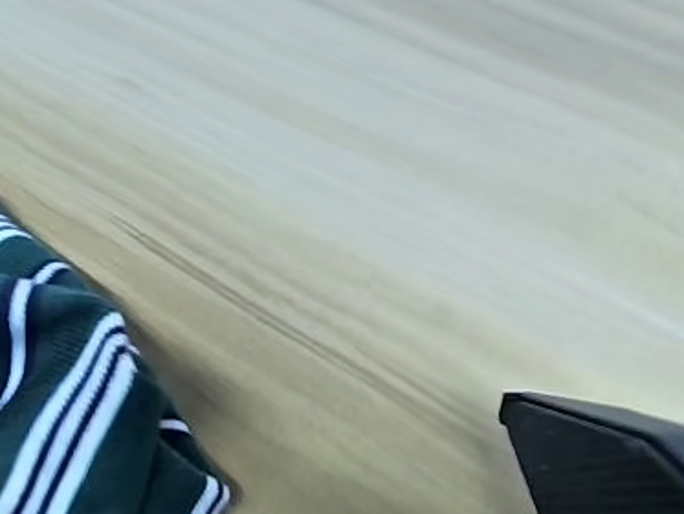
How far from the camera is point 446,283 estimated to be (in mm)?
134

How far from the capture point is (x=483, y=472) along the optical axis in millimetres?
107

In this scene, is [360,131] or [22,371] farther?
[360,131]

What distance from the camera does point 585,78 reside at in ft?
0.613

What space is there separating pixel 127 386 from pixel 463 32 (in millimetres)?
160

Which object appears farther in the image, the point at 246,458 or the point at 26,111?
the point at 26,111

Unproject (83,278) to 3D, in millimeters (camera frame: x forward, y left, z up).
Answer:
(125, 61, -4)

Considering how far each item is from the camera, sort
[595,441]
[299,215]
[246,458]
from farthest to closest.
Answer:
1. [299,215]
2. [246,458]
3. [595,441]

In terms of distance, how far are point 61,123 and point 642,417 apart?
15.4 centimetres

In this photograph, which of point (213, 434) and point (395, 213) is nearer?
point (213, 434)

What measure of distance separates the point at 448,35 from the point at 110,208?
0.120m

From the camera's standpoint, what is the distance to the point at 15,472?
2.95 inches

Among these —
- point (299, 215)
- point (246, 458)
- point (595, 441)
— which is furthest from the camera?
point (299, 215)

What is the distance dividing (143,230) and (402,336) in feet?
0.224

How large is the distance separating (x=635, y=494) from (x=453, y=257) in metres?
0.076

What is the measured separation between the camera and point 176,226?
0.138 metres

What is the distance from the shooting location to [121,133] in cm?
15.6

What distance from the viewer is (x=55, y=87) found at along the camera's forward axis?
16.6 centimetres

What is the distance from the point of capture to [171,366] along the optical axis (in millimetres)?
114

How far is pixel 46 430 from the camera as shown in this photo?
7.9 cm

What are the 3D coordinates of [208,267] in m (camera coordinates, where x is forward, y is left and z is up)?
(0.131, 0.032, -0.002)

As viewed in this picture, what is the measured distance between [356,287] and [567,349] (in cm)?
4.7

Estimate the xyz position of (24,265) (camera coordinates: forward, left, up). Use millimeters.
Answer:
(117, 70, -1)
